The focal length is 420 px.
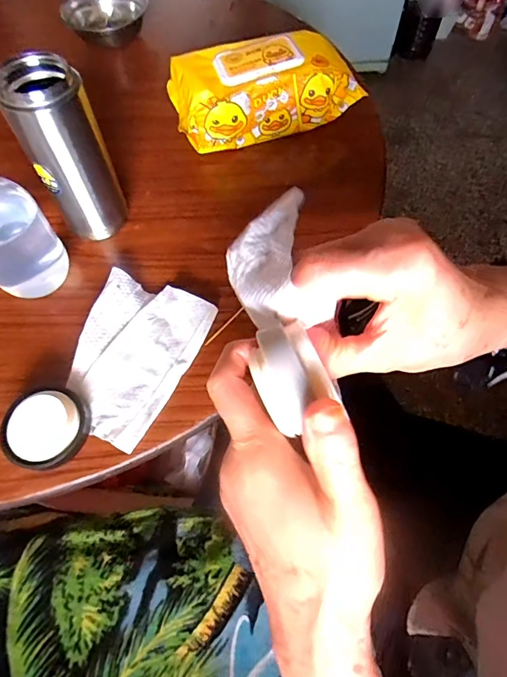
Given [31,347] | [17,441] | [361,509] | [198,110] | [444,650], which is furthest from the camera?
[198,110]

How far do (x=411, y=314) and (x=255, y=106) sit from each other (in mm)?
364

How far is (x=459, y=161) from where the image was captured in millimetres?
1551

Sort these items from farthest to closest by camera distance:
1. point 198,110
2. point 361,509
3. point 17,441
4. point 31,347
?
1. point 198,110
2. point 31,347
3. point 17,441
4. point 361,509

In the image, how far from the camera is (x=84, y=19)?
579 millimetres

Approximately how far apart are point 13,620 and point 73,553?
0.092 meters

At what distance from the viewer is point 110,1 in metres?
0.606

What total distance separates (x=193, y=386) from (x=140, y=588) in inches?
12.78

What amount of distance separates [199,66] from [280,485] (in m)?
0.469

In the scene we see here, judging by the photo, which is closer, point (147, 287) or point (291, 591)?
point (291, 591)

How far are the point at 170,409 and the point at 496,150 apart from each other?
1.738 m

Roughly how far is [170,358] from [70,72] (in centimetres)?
24.6

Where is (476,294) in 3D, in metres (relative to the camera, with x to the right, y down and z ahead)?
(0.118, -0.024, 0.221)

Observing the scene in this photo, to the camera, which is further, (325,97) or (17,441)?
(325,97)

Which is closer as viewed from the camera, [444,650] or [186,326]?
[444,650]

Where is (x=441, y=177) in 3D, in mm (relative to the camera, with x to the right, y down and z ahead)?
(695, -595, 1524)

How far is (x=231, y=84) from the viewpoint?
448 millimetres

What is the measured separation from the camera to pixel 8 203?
34.2 cm

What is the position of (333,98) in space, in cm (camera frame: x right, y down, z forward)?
(9.5, -28.4, 48.8)

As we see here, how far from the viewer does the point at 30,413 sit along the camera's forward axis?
0.328 m

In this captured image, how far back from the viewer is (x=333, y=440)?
6.91 inches

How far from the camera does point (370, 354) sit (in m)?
0.222

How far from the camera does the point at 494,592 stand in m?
0.350
